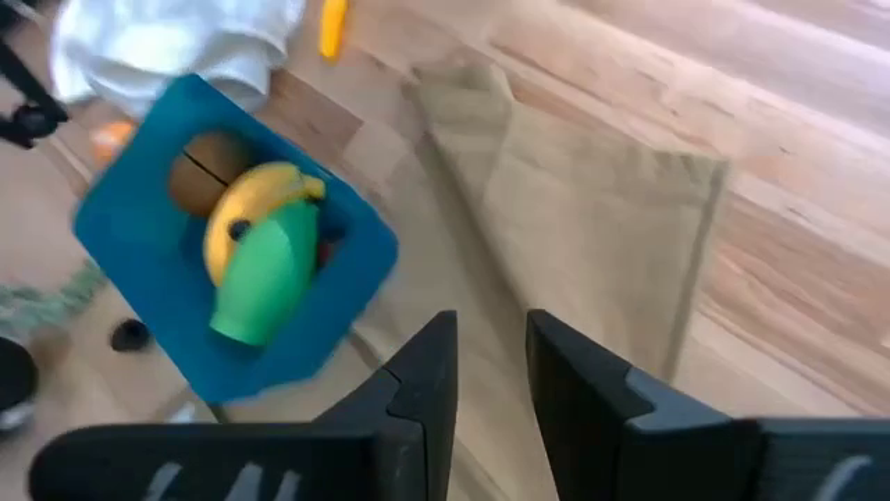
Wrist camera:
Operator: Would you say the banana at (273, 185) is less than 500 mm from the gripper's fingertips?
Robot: Yes
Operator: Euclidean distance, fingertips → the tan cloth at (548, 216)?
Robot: 154 mm
